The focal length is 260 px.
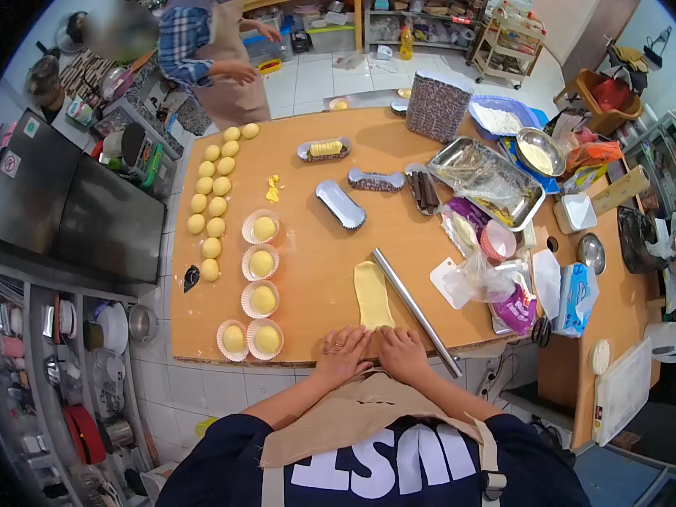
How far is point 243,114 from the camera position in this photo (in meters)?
0.932

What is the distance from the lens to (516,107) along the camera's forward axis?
630mm

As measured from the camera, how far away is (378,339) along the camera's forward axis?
21.13 inches

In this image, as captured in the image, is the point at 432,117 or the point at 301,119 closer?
the point at 432,117

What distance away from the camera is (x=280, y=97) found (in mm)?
1728

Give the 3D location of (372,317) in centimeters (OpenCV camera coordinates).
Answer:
(7.7, 14.4, 56.8)

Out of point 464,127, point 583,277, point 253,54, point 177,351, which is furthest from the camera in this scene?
point 253,54

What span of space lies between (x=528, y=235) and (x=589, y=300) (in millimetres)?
244

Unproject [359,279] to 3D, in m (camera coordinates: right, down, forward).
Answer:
(0.049, 0.060, 0.593)

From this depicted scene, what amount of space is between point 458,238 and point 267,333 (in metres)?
0.510

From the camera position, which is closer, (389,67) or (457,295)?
(457,295)

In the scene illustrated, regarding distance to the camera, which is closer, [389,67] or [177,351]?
[177,351]

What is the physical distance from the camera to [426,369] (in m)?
0.433

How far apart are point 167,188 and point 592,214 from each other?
2361 millimetres

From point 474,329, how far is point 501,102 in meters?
0.740

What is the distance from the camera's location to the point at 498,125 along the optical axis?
642 millimetres

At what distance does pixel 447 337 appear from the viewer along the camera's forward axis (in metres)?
0.545

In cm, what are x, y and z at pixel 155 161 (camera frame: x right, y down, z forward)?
(-124.4, -63.0, 136.6)

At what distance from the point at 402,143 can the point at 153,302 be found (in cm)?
165.0

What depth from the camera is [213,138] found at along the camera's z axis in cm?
72.2

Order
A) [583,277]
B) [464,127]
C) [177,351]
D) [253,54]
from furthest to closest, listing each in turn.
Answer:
[253,54] → [464,127] → [177,351] → [583,277]

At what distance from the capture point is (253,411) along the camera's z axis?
14.44 inches

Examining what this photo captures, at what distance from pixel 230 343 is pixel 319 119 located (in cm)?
68.5
